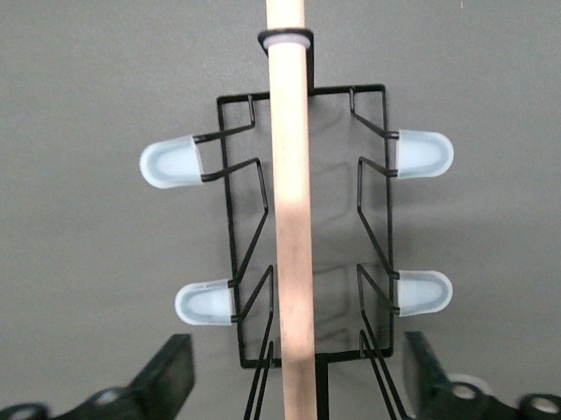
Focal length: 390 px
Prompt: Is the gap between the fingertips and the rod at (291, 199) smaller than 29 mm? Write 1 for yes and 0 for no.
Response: 0

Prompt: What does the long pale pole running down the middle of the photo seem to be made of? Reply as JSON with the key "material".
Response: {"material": "wood"}

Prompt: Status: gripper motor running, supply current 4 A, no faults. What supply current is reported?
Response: 4 A

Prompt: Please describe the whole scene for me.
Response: A light wooden pole runs from top to bottom in front of a black wire frame with four translucent white caps on its prongs. The background is a plain grey surface. Black gripper fingers reach in from the two lower corners.

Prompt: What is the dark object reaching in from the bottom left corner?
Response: A black gripper finger

